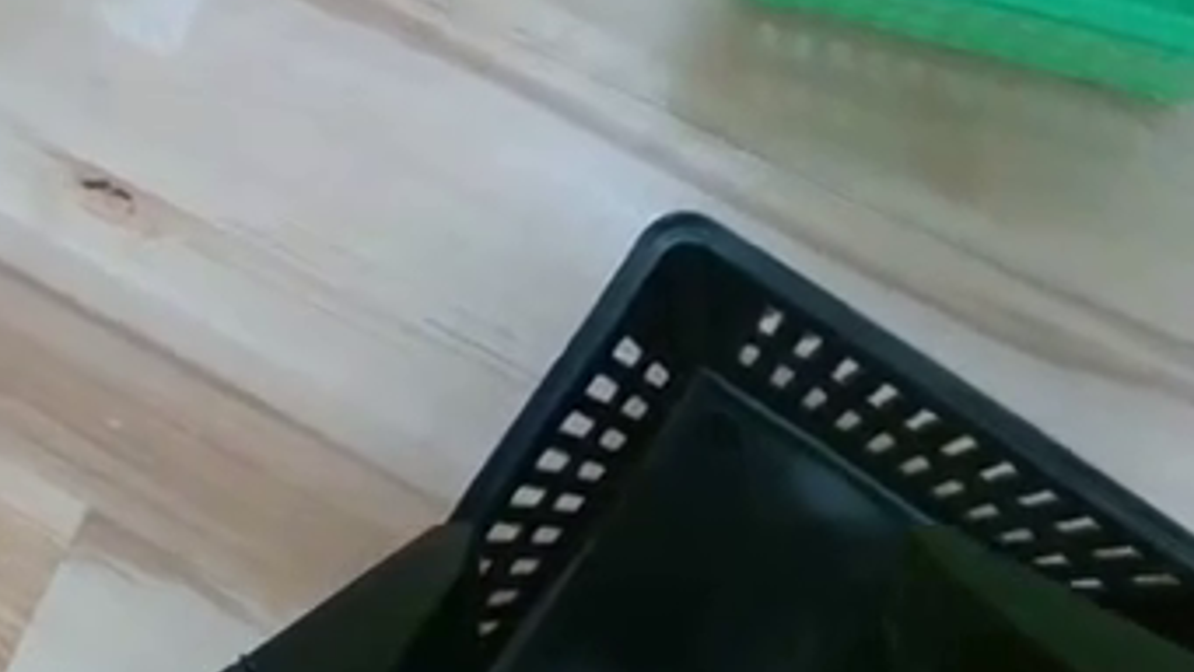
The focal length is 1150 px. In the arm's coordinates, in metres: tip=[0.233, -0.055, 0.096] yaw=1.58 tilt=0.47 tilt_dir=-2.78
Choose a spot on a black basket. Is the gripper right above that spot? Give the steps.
Black basket: pixel (726, 456)
Where the gripper would land: (735, 524)
Error right in the image ≈ -0.001 m
Error up in the image ≈ 0.013 m
Image right, in the arm's axes = (cos(yaw), sin(yaw)) = (cos(1.58), sin(1.58)) = (-0.009, 1.000)
Image up, in the arm's axes = (-sin(yaw), cos(yaw)) = (-1.000, -0.009)
Move = error right * image right + error up * image up = -0.001 * (-0.009, 1.000) + 0.013 * (-1.000, -0.009) = (-0.013, -0.001) m
Goal = tip + move = (0.233, -0.055) + (-0.013, -0.001) = (0.220, -0.056) m
Distance to move = sqrt((-0.013)^2 + (-0.001)^2) = 0.013 m
Lined up (within 0.02 m)? 0.013 < 0.02, so yes
